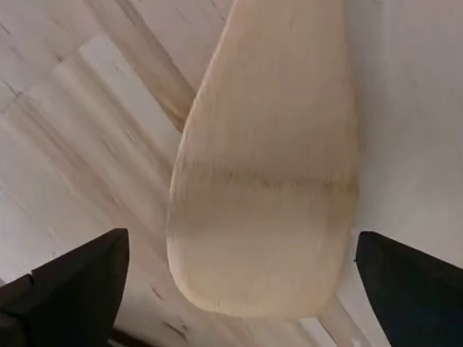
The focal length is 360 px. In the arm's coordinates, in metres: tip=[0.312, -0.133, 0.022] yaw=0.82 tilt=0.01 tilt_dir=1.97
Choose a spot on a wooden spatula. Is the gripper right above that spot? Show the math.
Wooden spatula: at (268, 199)
Where the gripper would land: (243, 238)
Offset right in the picture: about 0.008 m
Offset up in the picture: about 0.014 m
Picture right, in the arm's axes = (cos(yaw), sin(yaw)) = (cos(0.82), sin(0.82)) = (0.682, 0.731)
Picture up, in the arm's axes = (-sin(yaw), cos(yaw)) = (-0.731, 0.682)
Move = offset right * picture right + offset up * picture up = 0.008 * (0.682, 0.731) + 0.014 * (-0.731, 0.682) = (-0.005, 0.015) m
Target = tip + move = (0.312, -0.133) + (-0.005, 0.015) = (0.307, -0.118) m
Distance to move = sqrt((-0.005)^2 + 0.015^2) = 0.016 m
Lined up (within 0.02 m)? 0.016 < 0.02, so yes
